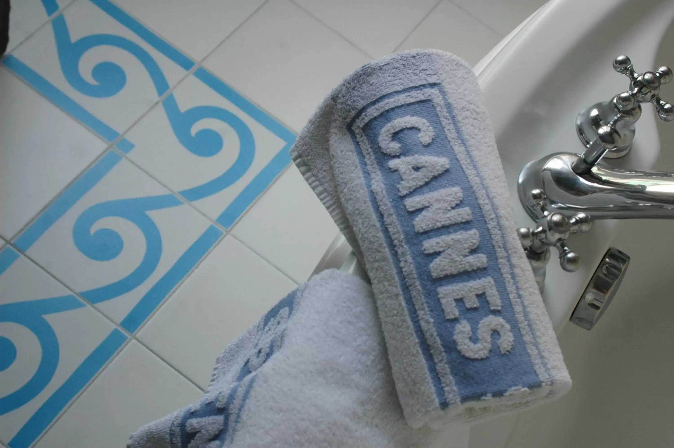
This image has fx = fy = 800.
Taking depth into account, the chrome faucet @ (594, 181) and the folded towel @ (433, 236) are 0.151 metres apart.
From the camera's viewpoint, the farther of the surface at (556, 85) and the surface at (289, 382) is the surface at (556, 85).
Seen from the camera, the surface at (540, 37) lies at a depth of 0.693 metres.
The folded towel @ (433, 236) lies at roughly 0.565 metres from the camera.
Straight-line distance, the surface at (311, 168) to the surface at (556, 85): 0.232 metres.
